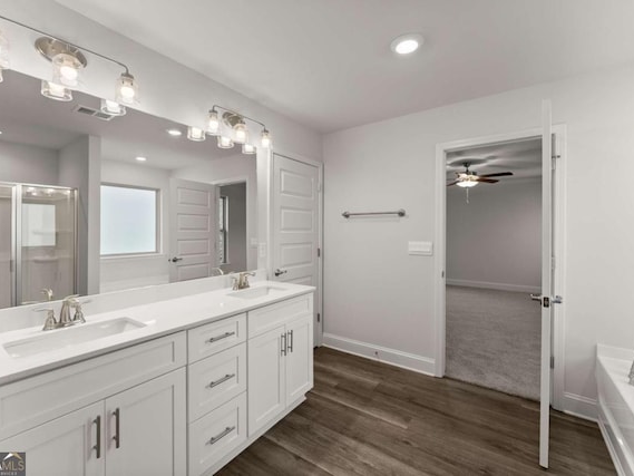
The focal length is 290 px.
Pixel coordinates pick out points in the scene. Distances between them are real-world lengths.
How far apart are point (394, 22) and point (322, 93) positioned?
89 cm

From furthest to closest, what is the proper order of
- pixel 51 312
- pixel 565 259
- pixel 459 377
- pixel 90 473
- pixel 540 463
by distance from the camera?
pixel 459 377 > pixel 565 259 > pixel 540 463 > pixel 51 312 > pixel 90 473

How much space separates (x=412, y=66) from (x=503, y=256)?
20.0 ft

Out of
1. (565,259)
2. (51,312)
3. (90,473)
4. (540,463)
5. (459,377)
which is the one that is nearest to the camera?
(90,473)

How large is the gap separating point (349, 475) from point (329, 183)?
262cm

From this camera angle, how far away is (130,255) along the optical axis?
1766 mm

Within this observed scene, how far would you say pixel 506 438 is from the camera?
1881mm

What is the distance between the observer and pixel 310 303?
2.31 metres

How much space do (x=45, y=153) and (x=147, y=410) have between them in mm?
1342

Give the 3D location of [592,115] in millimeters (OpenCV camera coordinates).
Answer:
(1958, -873, 2086)

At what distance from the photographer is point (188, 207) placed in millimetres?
2095

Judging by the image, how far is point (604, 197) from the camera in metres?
2.04

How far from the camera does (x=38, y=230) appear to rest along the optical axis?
4.60 feet

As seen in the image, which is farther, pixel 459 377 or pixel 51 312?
pixel 459 377

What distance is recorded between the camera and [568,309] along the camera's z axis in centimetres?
216

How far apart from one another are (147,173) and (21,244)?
0.75 meters

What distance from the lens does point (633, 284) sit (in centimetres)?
198

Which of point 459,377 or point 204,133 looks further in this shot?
point 459,377

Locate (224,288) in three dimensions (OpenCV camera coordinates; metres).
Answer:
(-0.76, 0.41, 2.33)

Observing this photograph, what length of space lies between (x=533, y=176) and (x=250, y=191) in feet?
20.3

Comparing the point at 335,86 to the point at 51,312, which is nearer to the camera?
the point at 51,312

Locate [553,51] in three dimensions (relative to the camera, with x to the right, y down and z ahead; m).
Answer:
(1.49, -1.17, 1.84)

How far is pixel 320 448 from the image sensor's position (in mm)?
1766
